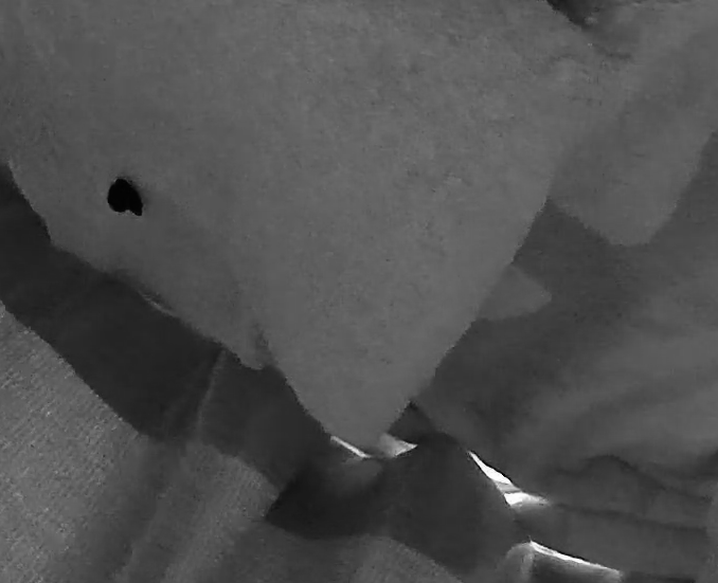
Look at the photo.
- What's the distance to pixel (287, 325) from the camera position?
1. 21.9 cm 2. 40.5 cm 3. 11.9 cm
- 1
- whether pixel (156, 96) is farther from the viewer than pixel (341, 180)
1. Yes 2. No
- 1
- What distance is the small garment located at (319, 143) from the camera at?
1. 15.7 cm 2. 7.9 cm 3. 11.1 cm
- 1
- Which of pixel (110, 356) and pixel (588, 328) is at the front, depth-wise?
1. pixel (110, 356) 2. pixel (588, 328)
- 2
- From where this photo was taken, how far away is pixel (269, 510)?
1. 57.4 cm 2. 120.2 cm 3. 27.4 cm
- 3
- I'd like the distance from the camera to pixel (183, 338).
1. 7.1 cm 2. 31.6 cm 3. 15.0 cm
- 2
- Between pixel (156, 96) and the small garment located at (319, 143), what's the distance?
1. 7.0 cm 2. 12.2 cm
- 1
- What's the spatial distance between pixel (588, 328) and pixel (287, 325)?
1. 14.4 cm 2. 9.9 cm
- 2
